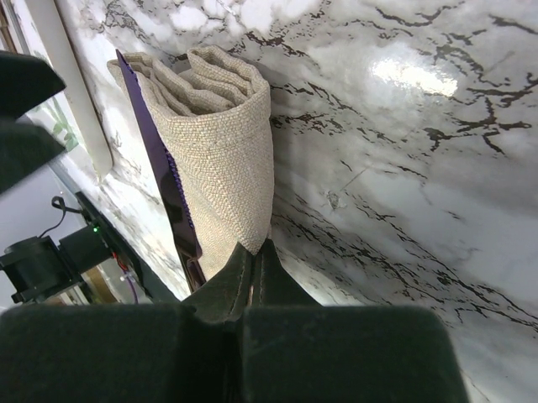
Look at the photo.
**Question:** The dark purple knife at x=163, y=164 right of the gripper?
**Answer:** No.

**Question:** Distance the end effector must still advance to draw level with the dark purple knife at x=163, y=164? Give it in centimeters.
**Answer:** 2.9

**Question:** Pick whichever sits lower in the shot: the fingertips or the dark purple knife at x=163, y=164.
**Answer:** The fingertips.

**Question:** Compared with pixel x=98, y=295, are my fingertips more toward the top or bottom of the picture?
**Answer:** Top.

